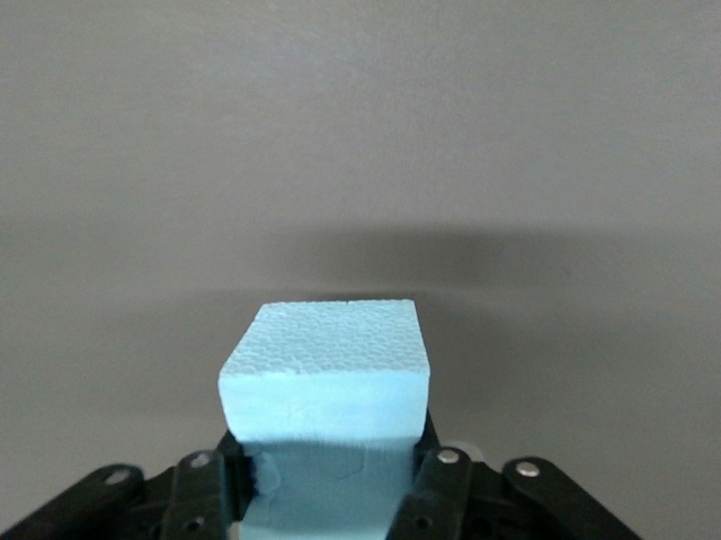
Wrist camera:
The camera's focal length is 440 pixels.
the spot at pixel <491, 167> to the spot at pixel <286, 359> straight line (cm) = 14.8
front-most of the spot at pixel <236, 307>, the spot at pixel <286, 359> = spot at pixel <286, 359>
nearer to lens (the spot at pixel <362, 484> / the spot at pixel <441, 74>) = spot at pixel <362, 484>
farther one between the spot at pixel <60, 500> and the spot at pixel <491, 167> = spot at pixel <491, 167>
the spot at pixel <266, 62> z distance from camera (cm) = 20.5
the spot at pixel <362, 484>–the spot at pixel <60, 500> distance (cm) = 7.6
